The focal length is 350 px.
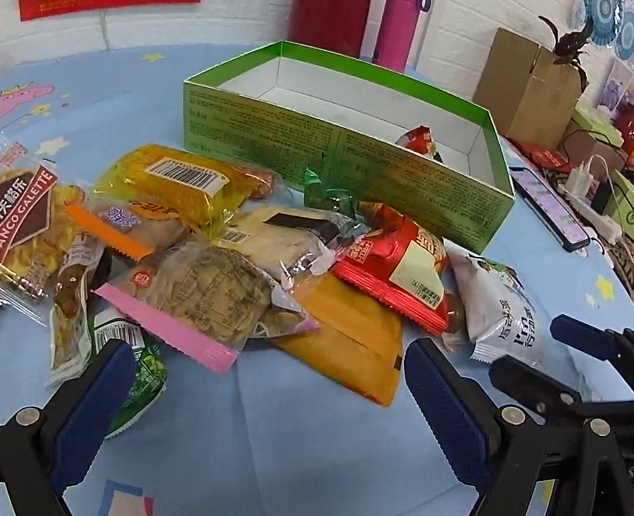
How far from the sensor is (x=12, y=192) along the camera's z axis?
15.8 centimetres

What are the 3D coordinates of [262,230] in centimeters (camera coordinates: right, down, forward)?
(-3.3, -1.6, 21.1)

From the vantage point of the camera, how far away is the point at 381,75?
383 millimetres

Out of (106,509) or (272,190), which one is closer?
(106,509)

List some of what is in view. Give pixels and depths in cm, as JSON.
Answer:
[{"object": "pink-edged packet", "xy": [205, 298], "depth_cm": 12.6}, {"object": "pink bottle", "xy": [400, 18], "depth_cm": 48.7}, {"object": "orange packet", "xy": [348, 345], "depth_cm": 18.4}, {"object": "red packet", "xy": [400, 264], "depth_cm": 20.1}, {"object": "open green box", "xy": [348, 160], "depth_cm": 25.2}, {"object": "Danco Galette pack", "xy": [4, 218], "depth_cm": 14.9}]

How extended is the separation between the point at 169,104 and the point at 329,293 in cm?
31.6

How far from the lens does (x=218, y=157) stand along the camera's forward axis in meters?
0.290

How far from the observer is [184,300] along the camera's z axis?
0.126m

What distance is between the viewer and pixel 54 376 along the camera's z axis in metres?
0.138

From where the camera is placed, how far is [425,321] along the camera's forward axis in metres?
0.197

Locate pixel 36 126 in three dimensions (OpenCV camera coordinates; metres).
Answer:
(-0.317, -0.151, 0.289)

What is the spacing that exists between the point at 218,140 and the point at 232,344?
0.212m

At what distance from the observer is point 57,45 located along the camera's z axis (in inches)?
17.27

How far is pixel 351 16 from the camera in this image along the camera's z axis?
1.569 ft

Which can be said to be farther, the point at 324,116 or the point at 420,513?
the point at 324,116

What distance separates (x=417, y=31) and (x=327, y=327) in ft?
2.394

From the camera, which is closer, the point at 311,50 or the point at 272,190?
the point at 272,190

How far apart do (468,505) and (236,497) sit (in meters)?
0.124
